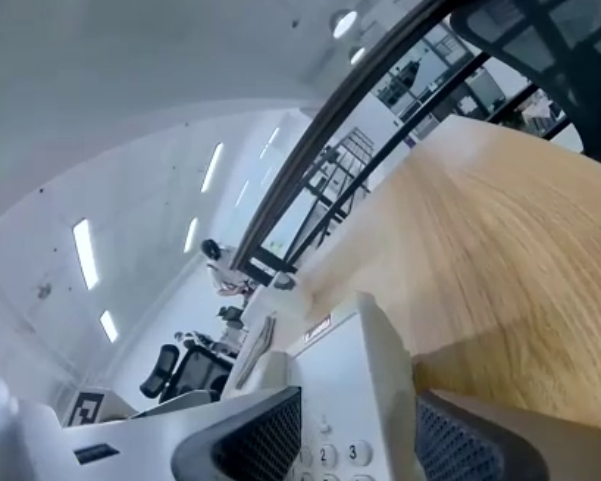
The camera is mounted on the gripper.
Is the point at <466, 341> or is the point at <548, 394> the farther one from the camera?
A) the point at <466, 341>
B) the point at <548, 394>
A) the point at <466, 341>
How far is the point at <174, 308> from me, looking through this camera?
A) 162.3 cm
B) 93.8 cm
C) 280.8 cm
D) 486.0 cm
D) 486.0 cm
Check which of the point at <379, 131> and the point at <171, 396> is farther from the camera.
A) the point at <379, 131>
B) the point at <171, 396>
A) the point at <379, 131>
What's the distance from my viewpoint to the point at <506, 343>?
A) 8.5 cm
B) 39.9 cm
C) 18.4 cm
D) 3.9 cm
A) 8.5 cm
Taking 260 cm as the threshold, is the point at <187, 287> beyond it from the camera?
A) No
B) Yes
B) Yes
